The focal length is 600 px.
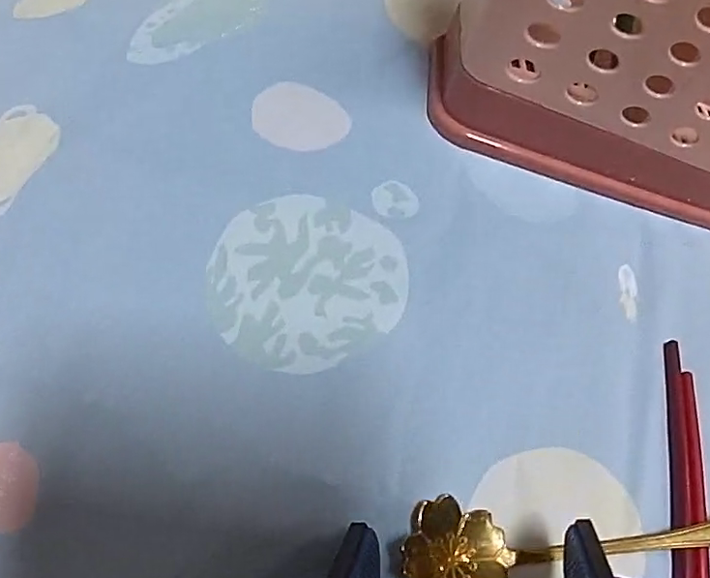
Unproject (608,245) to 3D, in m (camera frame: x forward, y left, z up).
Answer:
(0.177, -0.080, 0.016)

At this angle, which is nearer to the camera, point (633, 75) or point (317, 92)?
point (633, 75)

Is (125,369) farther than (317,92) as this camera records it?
No

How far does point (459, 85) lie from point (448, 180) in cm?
3.2

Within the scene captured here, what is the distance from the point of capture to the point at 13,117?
161 millimetres

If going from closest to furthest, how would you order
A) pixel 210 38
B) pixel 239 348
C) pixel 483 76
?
pixel 239 348 → pixel 483 76 → pixel 210 38

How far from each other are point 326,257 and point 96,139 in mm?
79

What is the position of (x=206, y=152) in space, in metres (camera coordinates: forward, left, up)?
(0.165, 0.043, 0.040)

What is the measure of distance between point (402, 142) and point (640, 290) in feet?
0.29

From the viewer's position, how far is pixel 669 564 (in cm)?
12.6

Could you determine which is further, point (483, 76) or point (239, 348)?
point (483, 76)

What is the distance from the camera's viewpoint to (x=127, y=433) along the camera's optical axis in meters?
0.12

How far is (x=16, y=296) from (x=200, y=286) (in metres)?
0.05

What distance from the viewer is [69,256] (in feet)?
0.47

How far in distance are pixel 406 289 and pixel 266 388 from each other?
0.04 meters

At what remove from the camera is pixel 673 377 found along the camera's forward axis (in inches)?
6.07

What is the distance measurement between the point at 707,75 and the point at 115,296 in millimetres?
172

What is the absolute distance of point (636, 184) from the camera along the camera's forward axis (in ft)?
0.62

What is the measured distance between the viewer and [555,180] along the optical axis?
189mm

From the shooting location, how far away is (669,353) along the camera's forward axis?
158 mm

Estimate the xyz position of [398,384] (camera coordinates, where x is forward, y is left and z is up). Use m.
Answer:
(0.140, -0.010, -0.023)

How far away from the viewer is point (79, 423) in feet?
0.40

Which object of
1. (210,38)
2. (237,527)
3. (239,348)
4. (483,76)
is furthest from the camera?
(210,38)
